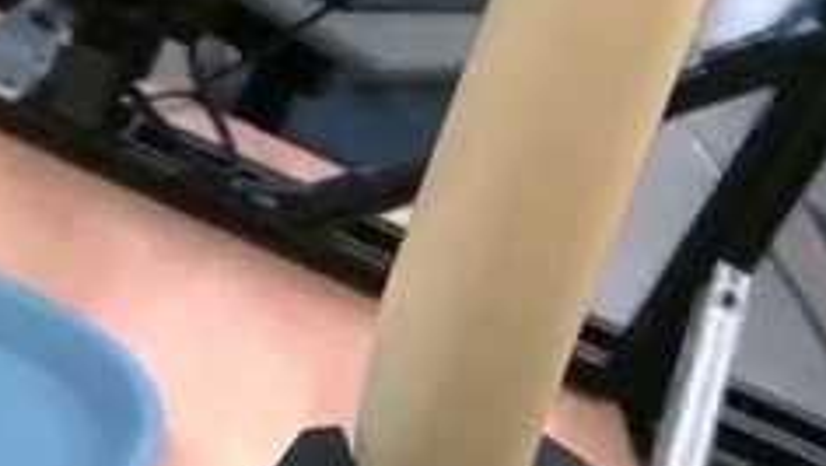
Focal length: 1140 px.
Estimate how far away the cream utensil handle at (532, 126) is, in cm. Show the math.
Real span ≈ 1.4 cm
Edge pixels: (458, 101), (643, 165)
Span in the image = √((643 − 458)² + (165 − 101)²) = 196 px
Depth = focal length × real span / span in the image = 1140 × 1.4 / 196 = 8.1 cm
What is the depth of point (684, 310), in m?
0.638
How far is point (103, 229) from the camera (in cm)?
59.2
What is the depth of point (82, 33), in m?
0.621
